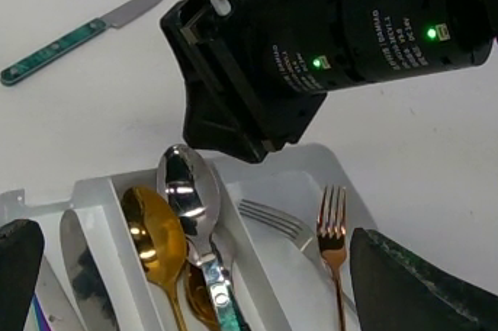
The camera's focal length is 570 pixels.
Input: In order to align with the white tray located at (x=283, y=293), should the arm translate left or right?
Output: right
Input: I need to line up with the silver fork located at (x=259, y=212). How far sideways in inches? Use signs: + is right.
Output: 1.5
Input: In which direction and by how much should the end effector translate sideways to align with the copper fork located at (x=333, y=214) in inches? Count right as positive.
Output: 3.7
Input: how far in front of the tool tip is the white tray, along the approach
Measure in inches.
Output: 4.3
